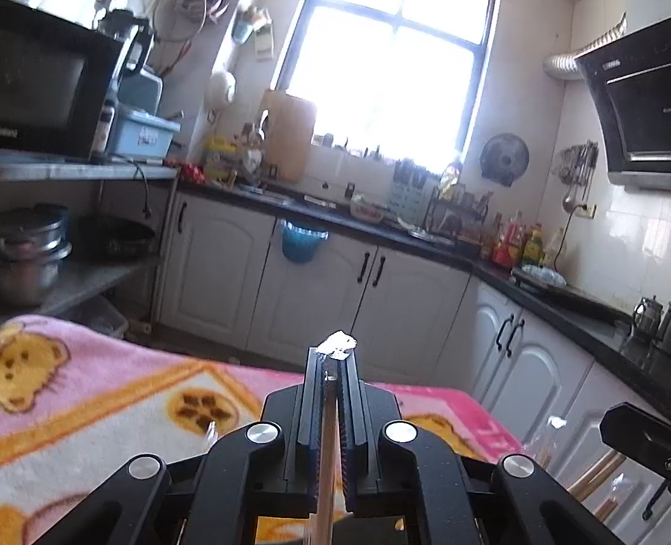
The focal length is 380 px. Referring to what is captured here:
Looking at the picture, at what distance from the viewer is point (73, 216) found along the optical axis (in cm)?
121.1

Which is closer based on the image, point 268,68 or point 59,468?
point 59,468

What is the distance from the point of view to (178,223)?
4.705ft

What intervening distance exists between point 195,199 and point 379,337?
37.10 inches

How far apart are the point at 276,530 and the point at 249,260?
1256 millimetres

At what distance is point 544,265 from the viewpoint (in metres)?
1.637

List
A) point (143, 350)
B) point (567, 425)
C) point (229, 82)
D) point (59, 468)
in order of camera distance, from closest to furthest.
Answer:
1. point (59, 468)
2. point (143, 350)
3. point (567, 425)
4. point (229, 82)

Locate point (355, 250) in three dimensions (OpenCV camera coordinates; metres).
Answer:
(0.076, -0.086, 1.473)

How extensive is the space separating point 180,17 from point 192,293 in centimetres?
129.0

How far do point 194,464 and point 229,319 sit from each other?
5.031 feet

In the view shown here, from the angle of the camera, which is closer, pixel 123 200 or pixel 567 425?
pixel 567 425

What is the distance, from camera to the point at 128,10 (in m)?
0.731

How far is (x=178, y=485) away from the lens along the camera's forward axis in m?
0.065

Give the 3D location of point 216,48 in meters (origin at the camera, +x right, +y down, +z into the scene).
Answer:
(-0.559, -1.071, 1.504)

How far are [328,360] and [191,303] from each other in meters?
1.538

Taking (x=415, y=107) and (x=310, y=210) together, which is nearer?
(x=310, y=210)

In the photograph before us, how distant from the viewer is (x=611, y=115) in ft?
3.847

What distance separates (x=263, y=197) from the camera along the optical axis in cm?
149.8

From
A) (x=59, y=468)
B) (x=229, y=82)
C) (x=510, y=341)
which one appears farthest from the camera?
(x=229, y=82)

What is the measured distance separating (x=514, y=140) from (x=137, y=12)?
201.4cm

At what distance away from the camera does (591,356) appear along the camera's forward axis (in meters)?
0.718

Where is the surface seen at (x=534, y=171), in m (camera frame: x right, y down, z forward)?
(1.162, -0.585, 1.930)

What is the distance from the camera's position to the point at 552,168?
1.901 metres
